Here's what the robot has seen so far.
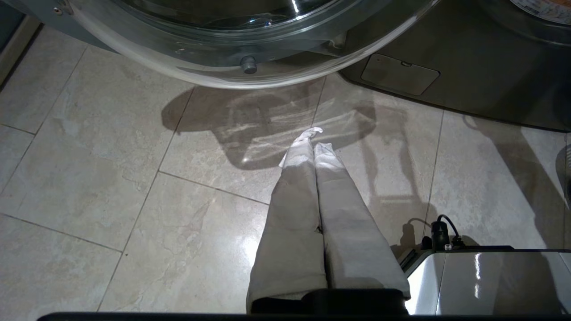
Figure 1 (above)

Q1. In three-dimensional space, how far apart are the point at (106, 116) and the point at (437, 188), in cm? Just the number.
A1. 89.8

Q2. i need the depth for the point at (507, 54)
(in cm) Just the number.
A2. 57.3

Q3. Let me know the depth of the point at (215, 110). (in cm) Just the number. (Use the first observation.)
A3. 79.0

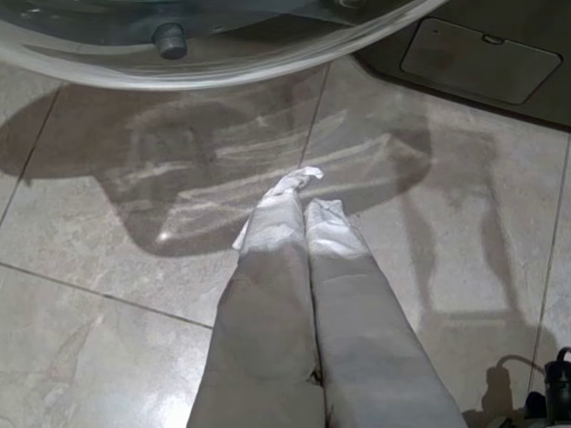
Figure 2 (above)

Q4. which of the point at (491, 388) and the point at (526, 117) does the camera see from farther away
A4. point at (526, 117)

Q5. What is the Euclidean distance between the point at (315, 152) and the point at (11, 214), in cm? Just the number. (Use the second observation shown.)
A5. 40.2

